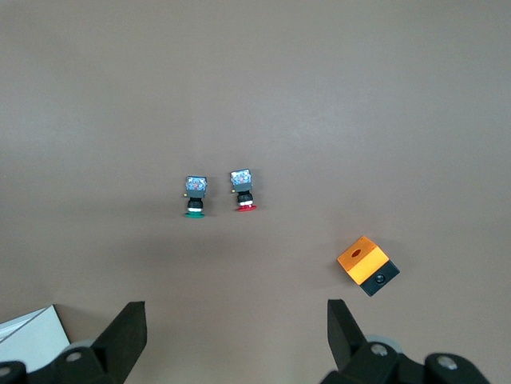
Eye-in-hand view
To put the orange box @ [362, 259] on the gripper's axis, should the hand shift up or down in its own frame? down
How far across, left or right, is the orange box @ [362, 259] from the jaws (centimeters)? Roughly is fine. right 20
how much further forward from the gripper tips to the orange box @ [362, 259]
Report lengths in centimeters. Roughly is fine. 37
